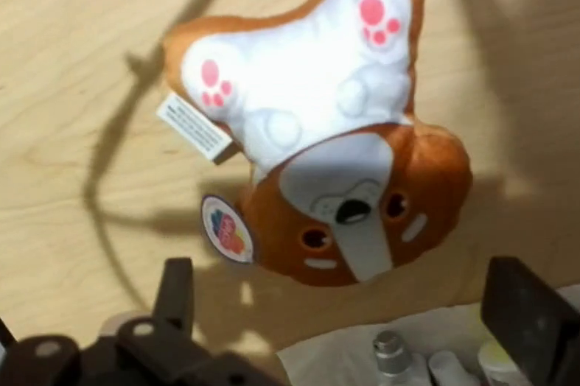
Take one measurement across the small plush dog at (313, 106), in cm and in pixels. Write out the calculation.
Actual size ≈ 11.8 cm
Edge pixels: (289, 10), (359, 282)
Apparent size = √((359 − 289)² + (282 − 10)²) = 281 px
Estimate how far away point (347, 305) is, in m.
0.314
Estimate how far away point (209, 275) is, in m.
0.321
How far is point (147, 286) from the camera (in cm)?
33.3
